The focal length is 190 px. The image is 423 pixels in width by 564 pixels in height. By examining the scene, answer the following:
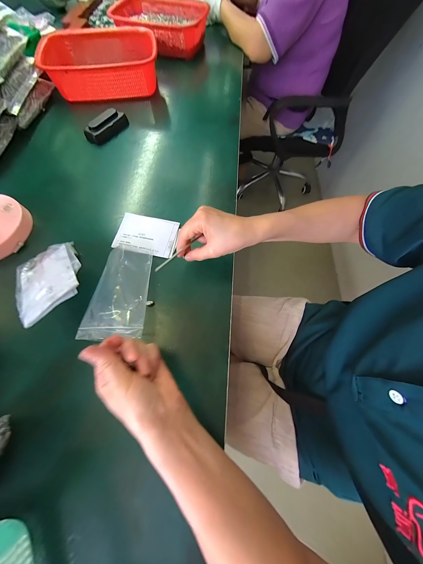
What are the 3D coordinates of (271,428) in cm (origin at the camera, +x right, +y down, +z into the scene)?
(11.2, 27.5, 35.5)

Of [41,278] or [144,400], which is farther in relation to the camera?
[41,278]

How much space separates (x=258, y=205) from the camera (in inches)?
56.35

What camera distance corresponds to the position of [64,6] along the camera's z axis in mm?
682

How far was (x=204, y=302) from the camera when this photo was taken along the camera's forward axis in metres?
0.354

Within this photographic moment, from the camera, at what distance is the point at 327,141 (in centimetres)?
90.8

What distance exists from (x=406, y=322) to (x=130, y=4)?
3.738 feet

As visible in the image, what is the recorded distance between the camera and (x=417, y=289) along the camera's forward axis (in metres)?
0.186

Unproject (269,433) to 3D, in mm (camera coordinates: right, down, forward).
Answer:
(107, 281, 353)

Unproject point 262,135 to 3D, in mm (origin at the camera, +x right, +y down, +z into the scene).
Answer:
(245, -692, 903)

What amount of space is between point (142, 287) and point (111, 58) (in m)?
0.743

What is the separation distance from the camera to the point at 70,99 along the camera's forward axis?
1.602 feet

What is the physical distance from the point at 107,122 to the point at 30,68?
0.682 feet

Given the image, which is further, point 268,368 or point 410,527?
point 268,368

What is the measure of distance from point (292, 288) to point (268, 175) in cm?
77.2

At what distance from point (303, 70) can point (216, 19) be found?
35.5 cm

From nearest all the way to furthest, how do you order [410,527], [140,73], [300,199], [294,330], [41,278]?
[410,527] → [41,278] → [294,330] → [140,73] → [300,199]

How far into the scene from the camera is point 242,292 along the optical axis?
120.8 centimetres

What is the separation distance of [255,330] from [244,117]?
3.139 feet

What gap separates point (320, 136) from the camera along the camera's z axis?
0.909 meters

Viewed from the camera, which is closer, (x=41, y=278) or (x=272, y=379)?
(x=41, y=278)

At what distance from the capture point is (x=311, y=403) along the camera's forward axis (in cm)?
30.1

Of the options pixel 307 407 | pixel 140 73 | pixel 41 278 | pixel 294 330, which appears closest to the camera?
pixel 41 278
